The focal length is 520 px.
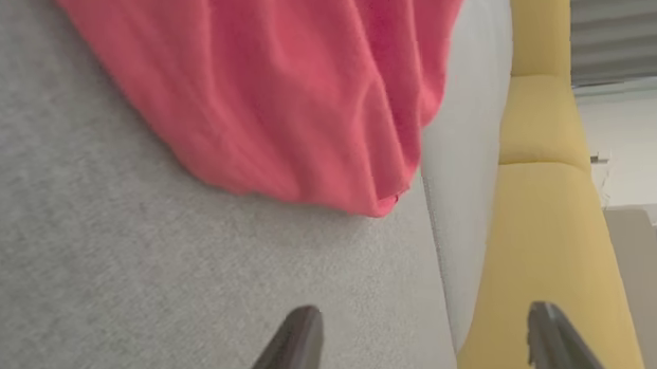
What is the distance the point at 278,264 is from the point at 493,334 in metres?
0.837

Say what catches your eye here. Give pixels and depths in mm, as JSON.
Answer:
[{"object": "red garment", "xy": [272, 32], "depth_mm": 160}]

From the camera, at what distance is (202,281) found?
18.4 cm

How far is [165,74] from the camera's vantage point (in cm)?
15.3

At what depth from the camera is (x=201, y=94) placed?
157mm

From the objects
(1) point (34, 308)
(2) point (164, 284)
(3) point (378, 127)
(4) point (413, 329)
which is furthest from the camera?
(4) point (413, 329)

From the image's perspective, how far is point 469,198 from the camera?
36.26 inches

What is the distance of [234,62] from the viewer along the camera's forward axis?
163mm

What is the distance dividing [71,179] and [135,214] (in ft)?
0.070

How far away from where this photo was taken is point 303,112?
176 mm

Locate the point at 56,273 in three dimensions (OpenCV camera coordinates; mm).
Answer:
(-69, 23, 143)

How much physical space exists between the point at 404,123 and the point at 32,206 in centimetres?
13.6

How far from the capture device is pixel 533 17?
267.9 centimetres

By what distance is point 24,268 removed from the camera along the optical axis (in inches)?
5.38

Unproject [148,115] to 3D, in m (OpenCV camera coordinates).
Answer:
(-0.050, -0.019, 0.160)

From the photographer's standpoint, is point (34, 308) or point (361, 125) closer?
point (34, 308)

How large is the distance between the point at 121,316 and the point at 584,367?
12.9 cm

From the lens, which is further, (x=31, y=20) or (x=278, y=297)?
(x=278, y=297)
